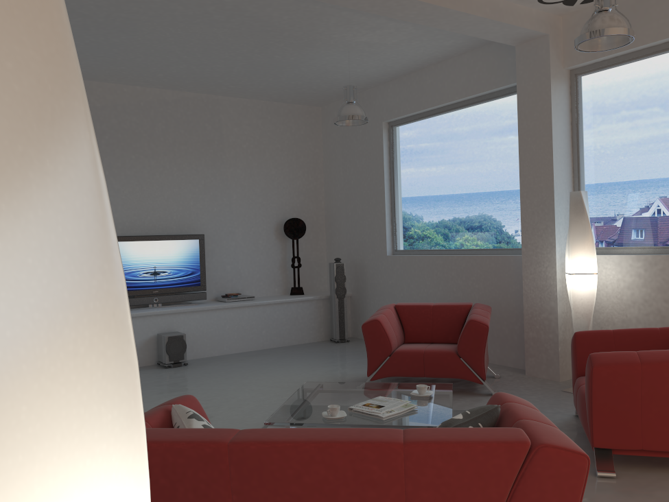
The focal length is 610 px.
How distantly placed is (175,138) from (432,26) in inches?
160

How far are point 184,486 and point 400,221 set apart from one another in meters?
6.31

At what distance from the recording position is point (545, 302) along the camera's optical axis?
5.89 m

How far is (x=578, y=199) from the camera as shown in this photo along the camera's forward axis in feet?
17.5

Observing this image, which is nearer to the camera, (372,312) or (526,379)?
(526,379)

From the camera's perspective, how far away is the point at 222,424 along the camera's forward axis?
15.7 ft

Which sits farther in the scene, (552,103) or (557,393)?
(552,103)

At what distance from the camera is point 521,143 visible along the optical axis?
6.06 meters

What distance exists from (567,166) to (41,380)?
6031mm

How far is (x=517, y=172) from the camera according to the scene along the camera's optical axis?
6.51 m

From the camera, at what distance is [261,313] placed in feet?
26.7

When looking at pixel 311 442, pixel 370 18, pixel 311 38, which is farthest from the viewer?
pixel 311 38

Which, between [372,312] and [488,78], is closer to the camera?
[488,78]

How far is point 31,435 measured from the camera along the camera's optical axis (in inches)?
16.9

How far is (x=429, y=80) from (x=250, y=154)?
2.81m

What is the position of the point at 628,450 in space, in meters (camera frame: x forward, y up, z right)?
(3.57, -1.17, 1.73)

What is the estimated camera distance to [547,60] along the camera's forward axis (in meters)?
5.77

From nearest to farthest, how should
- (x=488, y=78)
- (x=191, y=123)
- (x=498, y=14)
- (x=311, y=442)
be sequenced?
(x=311, y=442) → (x=498, y=14) → (x=488, y=78) → (x=191, y=123)

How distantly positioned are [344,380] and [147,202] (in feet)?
11.9

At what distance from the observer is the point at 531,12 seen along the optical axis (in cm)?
560

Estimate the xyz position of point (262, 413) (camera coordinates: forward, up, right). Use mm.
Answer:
(5054, -1352, -597)

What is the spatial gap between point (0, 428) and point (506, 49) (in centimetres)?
673

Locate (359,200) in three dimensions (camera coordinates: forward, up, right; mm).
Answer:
(8682, 720, 353)
